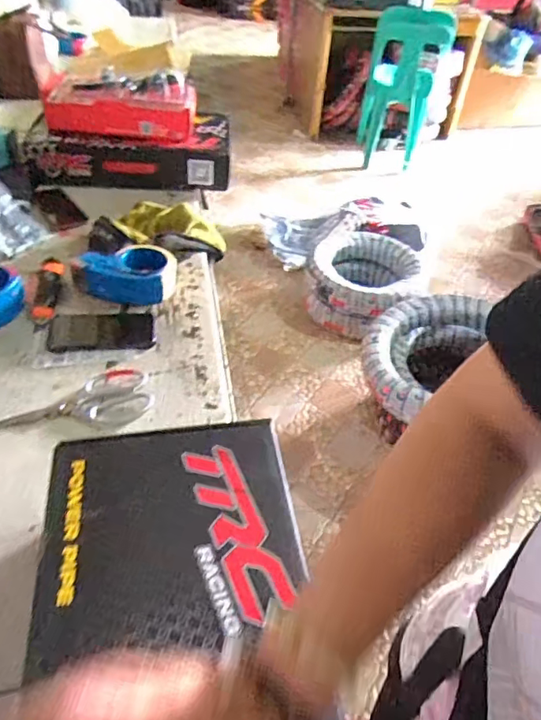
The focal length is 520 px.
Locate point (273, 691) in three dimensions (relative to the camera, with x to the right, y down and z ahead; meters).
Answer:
(0.002, 0.190, 0.297)

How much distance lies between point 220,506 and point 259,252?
2.078 meters

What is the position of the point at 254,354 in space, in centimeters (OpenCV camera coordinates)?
(-6.1, -2.2, 196.2)

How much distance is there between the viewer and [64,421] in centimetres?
69.7

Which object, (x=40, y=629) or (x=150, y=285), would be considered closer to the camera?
(x=40, y=629)

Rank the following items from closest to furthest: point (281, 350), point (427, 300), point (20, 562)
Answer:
point (20, 562), point (427, 300), point (281, 350)

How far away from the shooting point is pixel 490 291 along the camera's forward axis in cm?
244.9

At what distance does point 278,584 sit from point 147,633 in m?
0.108

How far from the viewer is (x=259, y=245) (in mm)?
2466

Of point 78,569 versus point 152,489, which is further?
point 152,489

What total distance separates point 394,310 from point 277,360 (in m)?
0.534

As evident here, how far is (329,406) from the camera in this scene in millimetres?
1825

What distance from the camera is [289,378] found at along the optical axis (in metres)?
1.908

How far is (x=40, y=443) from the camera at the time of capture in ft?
2.198

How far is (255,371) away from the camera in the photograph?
1901 mm

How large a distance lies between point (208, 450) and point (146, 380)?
27.5cm

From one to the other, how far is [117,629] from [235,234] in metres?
2.286

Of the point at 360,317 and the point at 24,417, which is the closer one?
the point at 24,417

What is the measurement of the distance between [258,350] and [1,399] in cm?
129.8

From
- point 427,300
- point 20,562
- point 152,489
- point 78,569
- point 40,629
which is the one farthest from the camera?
point 427,300

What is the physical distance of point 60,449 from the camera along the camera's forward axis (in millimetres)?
508

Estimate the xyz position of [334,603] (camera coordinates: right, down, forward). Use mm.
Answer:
(37, 142, 302)

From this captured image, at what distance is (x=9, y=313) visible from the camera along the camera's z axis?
82.1 centimetres
